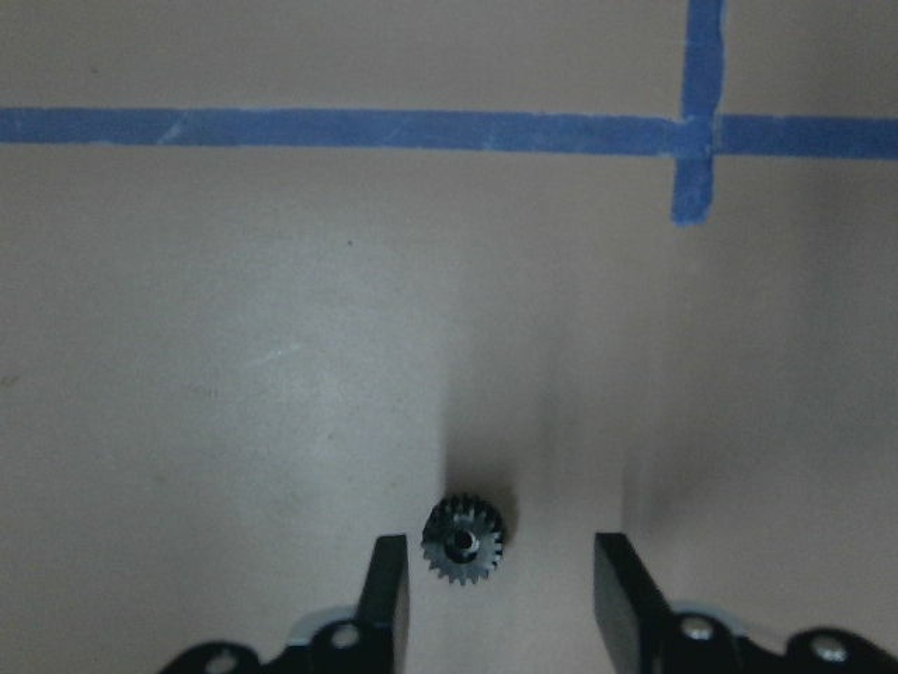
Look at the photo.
The approach-axis offset between the TCP and the small black gear is 0.01 m.
For a straight-on approach to the small black gear, shift the end effector 0.01 m left and 0.00 m up.
